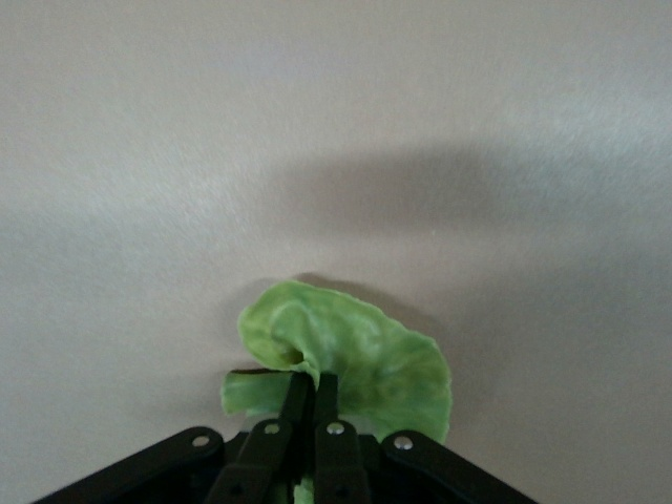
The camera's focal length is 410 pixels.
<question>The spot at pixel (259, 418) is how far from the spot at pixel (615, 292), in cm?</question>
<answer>Close to 14.1 cm.</answer>
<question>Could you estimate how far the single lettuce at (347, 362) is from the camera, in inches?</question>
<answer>5.9 in from the camera.</answer>
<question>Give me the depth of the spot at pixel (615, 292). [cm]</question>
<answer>15.5 cm, roughly.</answer>
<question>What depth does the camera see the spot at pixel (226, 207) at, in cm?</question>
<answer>15.2 cm or so.</answer>
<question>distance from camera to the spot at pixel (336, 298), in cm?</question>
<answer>14.8 cm or so.</answer>
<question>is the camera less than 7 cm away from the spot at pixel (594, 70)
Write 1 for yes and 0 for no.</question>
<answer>0</answer>
